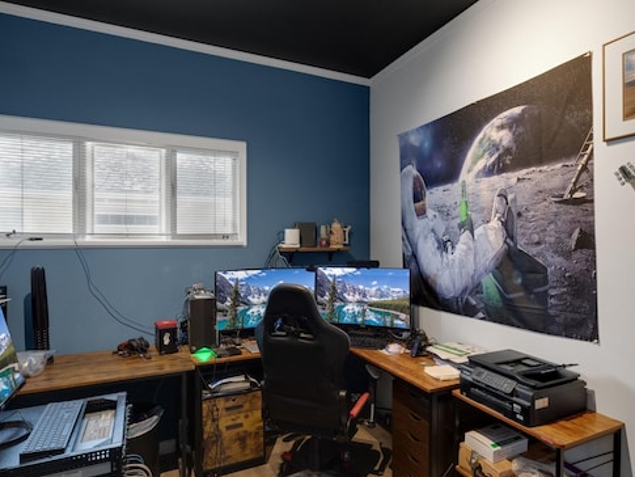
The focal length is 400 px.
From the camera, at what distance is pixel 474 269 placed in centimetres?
239

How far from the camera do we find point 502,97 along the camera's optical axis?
7.19ft

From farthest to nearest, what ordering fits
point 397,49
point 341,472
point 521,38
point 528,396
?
1. point 397,49
2. point 341,472
3. point 521,38
4. point 528,396

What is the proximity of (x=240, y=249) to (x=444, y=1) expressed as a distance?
2.26 m

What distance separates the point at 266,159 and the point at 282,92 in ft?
1.91

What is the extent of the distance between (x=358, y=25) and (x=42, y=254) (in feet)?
8.45

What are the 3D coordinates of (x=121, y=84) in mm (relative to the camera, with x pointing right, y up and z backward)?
(-1346, 1069, -2911)

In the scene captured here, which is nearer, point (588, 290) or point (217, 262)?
point (588, 290)

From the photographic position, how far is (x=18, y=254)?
2.71m

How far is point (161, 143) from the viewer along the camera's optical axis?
302 cm

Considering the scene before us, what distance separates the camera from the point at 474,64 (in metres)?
2.42

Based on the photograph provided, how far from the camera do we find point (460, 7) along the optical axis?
96.6 inches

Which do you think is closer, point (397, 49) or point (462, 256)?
point (462, 256)

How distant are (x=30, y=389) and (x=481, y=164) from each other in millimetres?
2682

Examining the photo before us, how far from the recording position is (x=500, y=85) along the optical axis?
7.27ft

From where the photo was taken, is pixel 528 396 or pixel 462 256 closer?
pixel 528 396

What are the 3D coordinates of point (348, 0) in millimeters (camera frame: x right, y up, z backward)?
(200, 1457, -2423)

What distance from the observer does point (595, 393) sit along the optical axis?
5.62 feet

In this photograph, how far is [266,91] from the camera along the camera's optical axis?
332 centimetres

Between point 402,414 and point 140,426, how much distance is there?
1.57 meters

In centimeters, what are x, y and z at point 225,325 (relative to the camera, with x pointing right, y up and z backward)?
(-62, -60, -283)

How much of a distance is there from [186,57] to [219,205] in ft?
3.67

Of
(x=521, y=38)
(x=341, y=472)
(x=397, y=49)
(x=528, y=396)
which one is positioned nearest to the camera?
(x=528, y=396)
